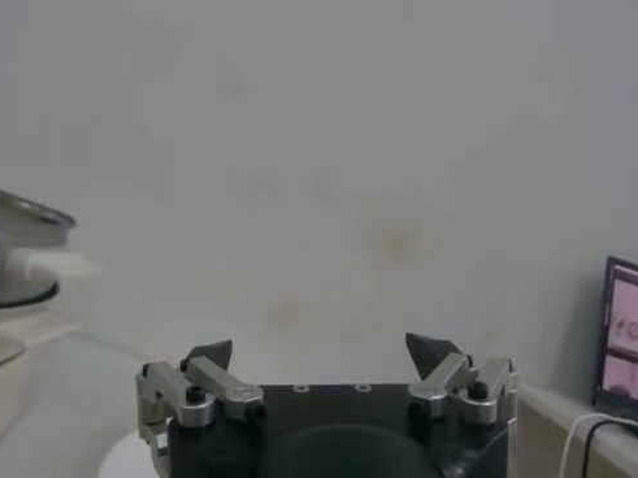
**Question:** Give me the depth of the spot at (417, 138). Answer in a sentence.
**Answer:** It's about 75.8 cm away.

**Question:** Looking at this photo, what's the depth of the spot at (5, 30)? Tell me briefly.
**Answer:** About 71.5 cm.

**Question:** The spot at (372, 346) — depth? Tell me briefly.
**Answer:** Looks like 75.6 cm.

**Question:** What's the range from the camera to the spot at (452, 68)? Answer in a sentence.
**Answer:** The camera is 76.2 cm from the spot at (452, 68).

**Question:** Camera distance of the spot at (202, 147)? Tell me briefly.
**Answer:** Looks like 73.1 cm.

